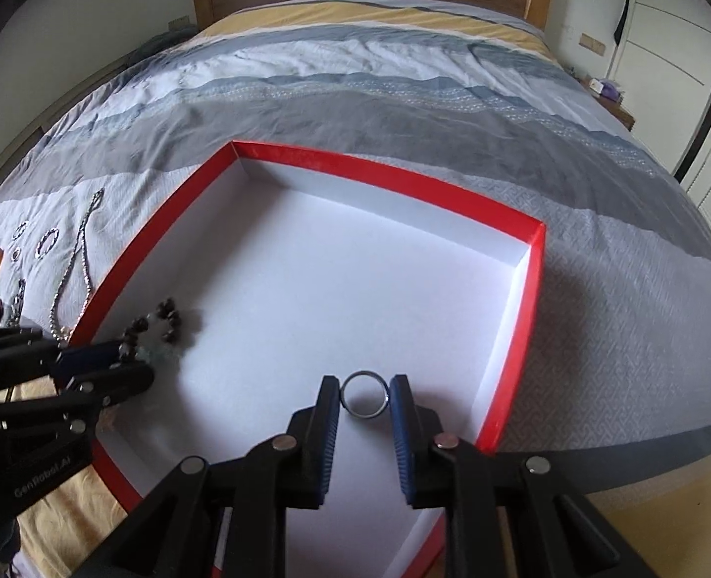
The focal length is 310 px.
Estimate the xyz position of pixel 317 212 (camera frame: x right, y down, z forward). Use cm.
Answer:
(-2.4, -4.7, 18.4)

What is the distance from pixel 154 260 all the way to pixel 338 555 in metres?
0.188

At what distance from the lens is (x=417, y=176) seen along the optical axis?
147mm

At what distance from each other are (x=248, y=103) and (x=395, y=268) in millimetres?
300

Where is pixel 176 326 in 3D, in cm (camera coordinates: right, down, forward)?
(-10.1, 2.0, 14.8)

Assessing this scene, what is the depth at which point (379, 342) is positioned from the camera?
0.140 metres

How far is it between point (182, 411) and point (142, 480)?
0.157 ft

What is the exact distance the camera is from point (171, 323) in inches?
5.81

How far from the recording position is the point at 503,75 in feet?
1.446

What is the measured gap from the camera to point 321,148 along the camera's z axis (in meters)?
0.228

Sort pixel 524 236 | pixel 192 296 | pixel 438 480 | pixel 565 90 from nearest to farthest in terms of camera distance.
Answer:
pixel 438 480 < pixel 524 236 < pixel 192 296 < pixel 565 90

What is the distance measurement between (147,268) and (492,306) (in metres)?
0.202

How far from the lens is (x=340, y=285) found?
0.158m

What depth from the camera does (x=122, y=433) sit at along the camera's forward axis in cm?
11.6

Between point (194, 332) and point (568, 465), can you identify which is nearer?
point (568, 465)

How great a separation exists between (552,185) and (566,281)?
104 mm

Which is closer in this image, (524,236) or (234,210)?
(524,236)

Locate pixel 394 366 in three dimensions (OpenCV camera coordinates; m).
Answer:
(0.018, 0.035, 0.133)

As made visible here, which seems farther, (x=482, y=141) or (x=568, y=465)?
(x=482, y=141)

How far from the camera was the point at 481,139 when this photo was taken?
0.791ft

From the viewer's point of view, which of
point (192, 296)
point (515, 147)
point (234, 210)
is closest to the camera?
point (192, 296)

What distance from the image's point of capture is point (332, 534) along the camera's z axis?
0.094 metres

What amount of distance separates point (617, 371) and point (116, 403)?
27.2cm
